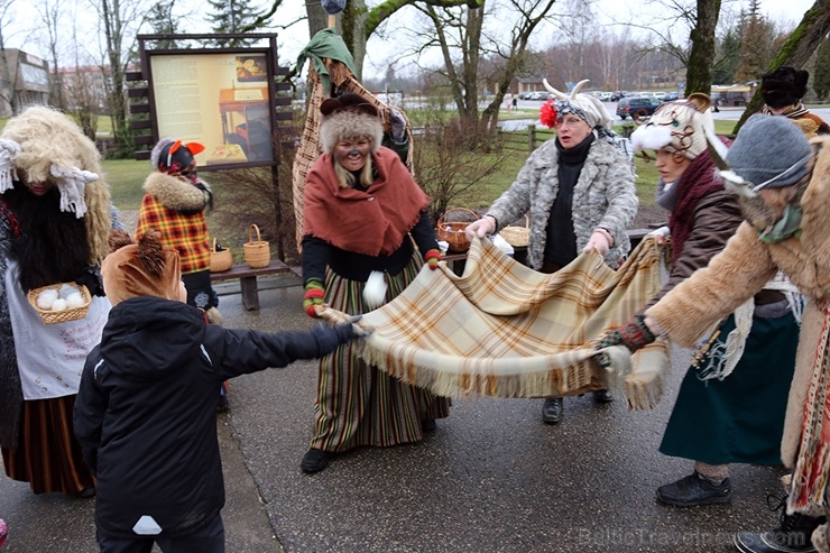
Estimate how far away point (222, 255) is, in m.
5.87
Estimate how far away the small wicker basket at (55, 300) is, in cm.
289.5
